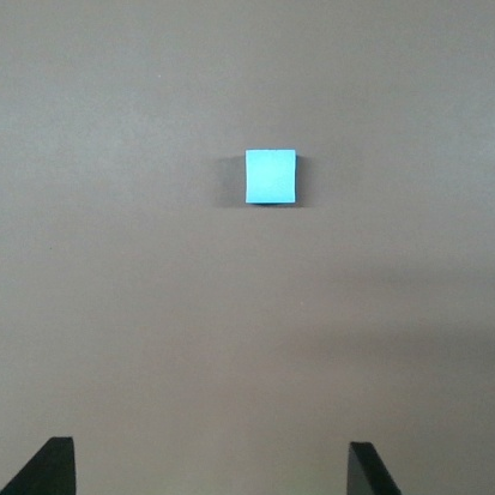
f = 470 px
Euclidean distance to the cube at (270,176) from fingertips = 17.1 inches
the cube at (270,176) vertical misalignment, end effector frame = up by 6.5 inches
